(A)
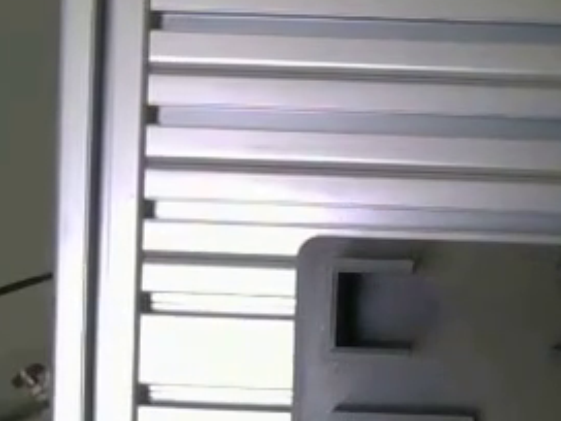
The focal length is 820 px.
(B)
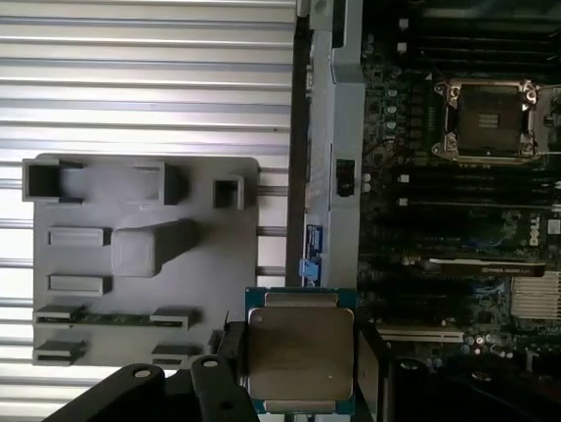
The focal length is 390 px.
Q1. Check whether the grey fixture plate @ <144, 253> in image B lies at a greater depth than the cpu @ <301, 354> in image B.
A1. Yes

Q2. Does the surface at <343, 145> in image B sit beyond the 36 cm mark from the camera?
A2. No

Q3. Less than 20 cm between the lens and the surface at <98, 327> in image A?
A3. No

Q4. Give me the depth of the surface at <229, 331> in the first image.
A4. 35.0 cm

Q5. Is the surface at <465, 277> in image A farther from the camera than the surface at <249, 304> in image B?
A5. Yes

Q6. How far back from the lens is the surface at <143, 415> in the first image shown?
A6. 35.2 cm

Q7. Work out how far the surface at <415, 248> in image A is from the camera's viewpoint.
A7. 33.6 cm

